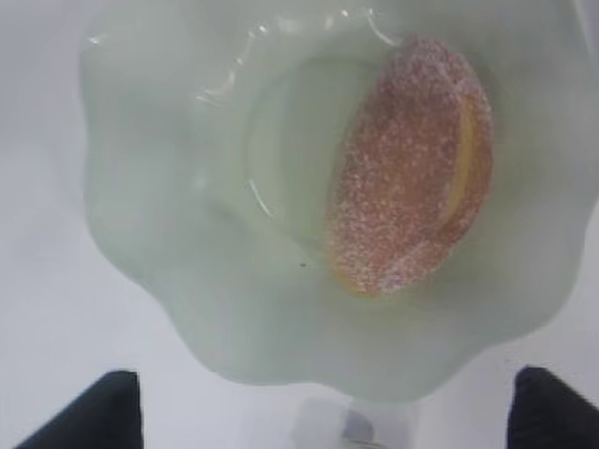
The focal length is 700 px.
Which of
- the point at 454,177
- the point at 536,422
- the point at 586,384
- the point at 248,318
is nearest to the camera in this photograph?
the point at 536,422

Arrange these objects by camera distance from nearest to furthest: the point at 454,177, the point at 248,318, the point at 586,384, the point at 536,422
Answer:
the point at 536,422 < the point at 454,177 < the point at 248,318 < the point at 586,384

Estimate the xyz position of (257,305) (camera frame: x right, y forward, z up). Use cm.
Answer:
(-1.9, 31.6, -3.7)

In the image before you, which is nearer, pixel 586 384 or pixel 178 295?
pixel 178 295

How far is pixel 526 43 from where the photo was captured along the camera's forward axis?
0.30 metres

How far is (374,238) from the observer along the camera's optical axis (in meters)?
0.29

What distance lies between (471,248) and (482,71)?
0.268 ft

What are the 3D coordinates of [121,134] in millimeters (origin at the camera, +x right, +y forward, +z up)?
(-75, 298, 38)

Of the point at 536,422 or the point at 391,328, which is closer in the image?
the point at 536,422

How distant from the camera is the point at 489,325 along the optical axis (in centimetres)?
29.1

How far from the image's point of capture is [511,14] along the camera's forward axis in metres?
0.30

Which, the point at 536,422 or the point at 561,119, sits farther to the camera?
the point at 561,119

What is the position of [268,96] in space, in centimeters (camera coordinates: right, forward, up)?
(-1.5, 34.2, 6.2)

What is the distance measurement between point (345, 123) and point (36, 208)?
155 mm

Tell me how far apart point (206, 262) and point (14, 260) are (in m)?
0.10

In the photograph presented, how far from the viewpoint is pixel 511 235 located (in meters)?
0.31

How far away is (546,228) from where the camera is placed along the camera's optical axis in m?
0.30

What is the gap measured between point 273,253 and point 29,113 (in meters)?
0.14

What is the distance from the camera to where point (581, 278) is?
0.34m

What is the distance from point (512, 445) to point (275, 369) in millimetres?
180

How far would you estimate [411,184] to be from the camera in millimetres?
279

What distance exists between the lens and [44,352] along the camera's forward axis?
339 millimetres

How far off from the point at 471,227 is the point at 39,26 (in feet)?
0.75
